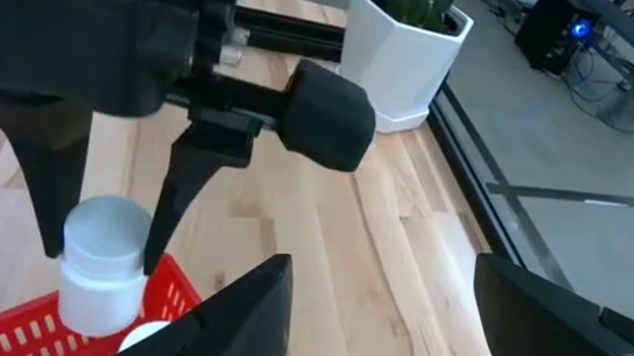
Is there more horizontal room between the red basket at (x=22, y=338) and the right edge of the photo than between it and the left edge?
Yes.
I want a half-size crop that includes the bottle at (x=107, y=224). Which half do I discard, right or left?
Right.
